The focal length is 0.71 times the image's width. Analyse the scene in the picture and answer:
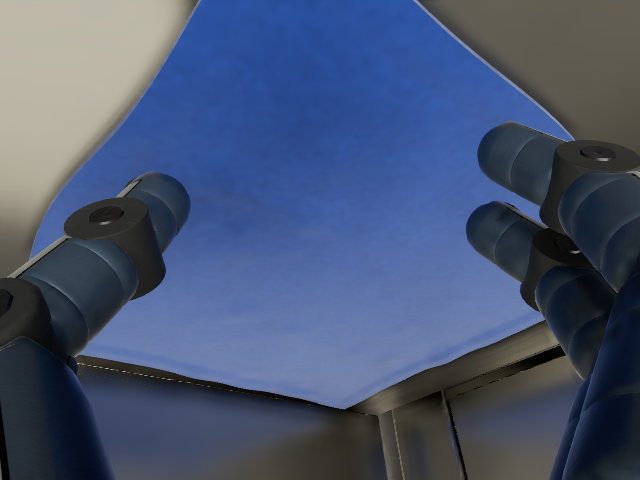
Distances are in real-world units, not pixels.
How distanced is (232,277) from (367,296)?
89 mm

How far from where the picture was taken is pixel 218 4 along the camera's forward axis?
143 millimetres

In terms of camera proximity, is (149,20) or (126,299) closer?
(126,299)

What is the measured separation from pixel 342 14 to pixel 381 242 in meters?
0.13

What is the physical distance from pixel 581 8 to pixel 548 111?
44mm

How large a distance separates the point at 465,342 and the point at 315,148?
246 millimetres

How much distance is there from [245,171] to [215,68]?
0.05 m

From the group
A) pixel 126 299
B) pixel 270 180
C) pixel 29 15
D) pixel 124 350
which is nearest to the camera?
pixel 126 299

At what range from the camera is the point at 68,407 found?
0.216 ft

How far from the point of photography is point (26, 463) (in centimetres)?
5.5

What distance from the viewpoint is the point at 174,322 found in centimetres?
30.7

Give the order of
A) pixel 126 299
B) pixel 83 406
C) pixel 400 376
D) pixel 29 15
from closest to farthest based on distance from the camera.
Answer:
pixel 83 406, pixel 126 299, pixel 29 15, pixel 400 376

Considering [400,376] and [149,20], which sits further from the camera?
[400,376]

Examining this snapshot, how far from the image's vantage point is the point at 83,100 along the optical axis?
0.563 feet

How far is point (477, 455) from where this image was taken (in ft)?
1.47

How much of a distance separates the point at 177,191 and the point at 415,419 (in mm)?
471

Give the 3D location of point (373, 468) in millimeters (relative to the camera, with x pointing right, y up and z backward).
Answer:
(57, -242, -488)

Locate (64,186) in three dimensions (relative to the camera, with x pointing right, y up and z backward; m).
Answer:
(-0.111, 0.023, -0.201)

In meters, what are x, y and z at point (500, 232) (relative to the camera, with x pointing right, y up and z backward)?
(0.047, 0.002, -0.120)

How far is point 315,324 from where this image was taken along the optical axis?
1.069 feet

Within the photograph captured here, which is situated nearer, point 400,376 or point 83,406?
point 83,406

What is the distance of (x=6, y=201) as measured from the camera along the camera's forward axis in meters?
0.21

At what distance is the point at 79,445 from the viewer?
61 mm
